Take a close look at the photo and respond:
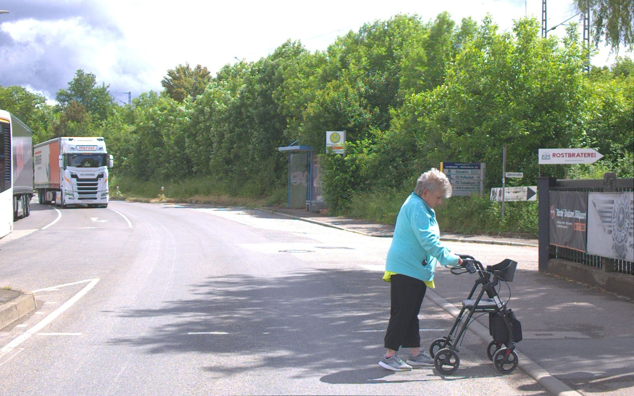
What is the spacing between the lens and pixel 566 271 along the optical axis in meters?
16.4

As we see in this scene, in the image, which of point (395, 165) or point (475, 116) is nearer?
point (475, 116)

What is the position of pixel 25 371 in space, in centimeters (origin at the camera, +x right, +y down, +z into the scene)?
(-226, 137, 882)

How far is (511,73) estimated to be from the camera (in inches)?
1411

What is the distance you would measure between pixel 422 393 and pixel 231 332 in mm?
3429

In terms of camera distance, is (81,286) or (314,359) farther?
(81,286)

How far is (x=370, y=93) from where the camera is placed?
46.7 meters

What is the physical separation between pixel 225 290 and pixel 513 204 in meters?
19.9

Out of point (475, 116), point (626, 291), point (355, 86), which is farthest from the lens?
point (355, 86)

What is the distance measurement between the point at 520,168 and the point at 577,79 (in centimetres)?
340

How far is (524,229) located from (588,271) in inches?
714

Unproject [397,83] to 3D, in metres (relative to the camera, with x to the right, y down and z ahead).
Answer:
(3.43, -4.56, 46.90)

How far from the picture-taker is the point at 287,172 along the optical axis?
6231cm

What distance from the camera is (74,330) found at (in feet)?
36.5

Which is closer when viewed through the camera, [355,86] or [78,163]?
[355,86]

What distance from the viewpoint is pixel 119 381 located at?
860cm

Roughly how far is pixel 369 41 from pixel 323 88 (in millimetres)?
3209

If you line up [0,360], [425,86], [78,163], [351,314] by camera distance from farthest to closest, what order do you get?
[78,163] > [425,86] > [351,314] > [0,360]

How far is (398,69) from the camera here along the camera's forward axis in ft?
157

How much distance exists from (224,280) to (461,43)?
26.2 meters

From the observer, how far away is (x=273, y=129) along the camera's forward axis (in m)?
61.9

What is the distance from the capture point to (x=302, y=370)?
894 centimetres

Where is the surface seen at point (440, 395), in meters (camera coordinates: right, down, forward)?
(0.87, 1.39, 7.85)
